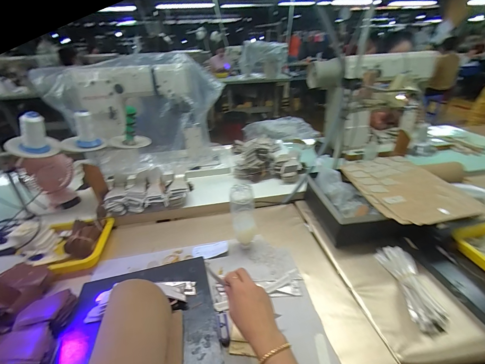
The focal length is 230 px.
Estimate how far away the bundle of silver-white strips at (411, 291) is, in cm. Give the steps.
Edges: (385, 246), (439, 333)
True size: about 24.4 cm
Size in the image = sqrt((439 - 385)^2 + (333 - 246)^2) = 102 px
Depth = focal length * true size / size in the image = 230 * 24.4 / 102 = 55.0 cm
